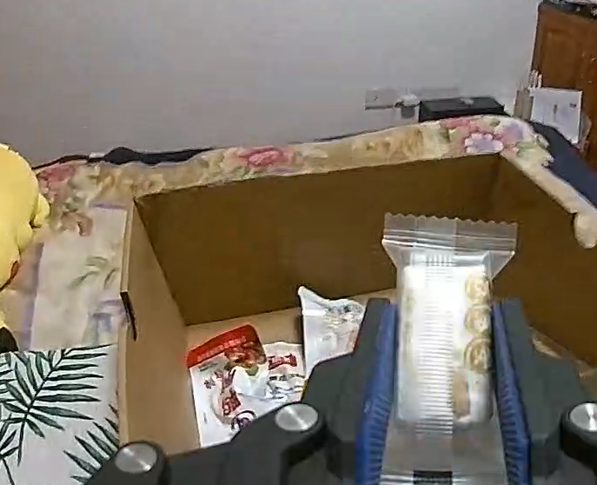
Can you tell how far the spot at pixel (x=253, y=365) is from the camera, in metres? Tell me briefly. Measured from the camera, the spot at pixel (x=253, y=365) is 0.376 metres away.
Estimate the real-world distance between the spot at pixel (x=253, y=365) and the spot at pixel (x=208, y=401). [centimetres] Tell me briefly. Going straight from the spot at pixel (x=253, y=365) to the spot at pixel (x=208, y=401) covers 4.4 centimetres.
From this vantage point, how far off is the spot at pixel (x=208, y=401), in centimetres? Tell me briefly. From the viewpoint of this photo, the spot at pixel (x=208, y=401) is 37.2 centimetres away.
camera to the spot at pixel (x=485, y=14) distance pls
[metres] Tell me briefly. The spot at pixel (x=485, y=14) has a depth from the camera of 1.962 metres.
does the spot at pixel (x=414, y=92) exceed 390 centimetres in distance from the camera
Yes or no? no
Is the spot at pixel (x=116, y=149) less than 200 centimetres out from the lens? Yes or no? yes
